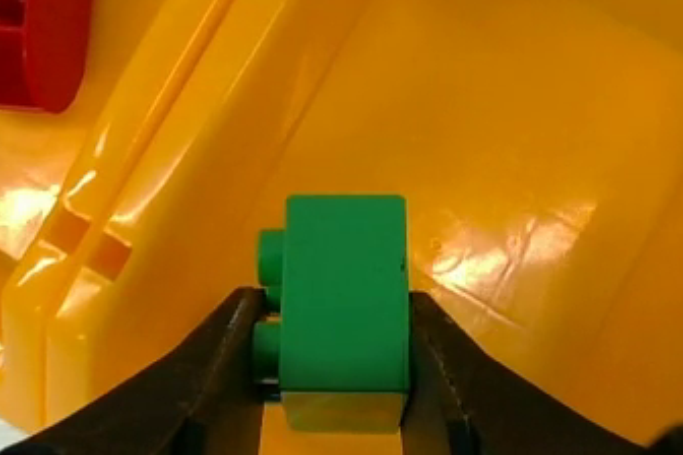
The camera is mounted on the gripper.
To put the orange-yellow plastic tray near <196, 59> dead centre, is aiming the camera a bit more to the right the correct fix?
no

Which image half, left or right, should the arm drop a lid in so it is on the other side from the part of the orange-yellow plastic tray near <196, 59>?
right

